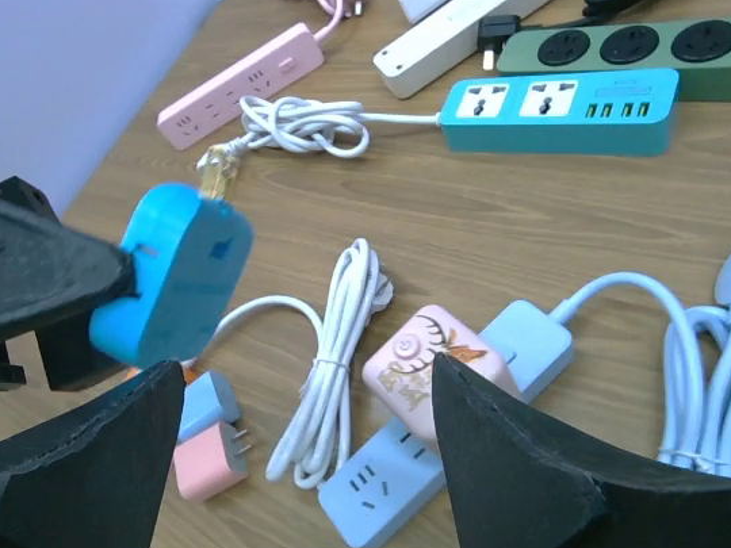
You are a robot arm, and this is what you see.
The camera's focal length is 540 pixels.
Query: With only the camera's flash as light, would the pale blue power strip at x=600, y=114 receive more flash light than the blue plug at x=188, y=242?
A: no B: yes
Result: A
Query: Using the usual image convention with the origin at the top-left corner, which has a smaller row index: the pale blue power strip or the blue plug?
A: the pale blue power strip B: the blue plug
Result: A
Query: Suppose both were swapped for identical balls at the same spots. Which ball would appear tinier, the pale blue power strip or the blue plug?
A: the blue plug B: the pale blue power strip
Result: B
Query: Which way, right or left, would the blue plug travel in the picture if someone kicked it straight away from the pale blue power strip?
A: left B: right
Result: A
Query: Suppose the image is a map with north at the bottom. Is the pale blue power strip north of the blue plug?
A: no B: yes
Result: A
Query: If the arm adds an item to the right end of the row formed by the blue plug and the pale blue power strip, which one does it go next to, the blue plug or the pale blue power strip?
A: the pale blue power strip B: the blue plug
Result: A
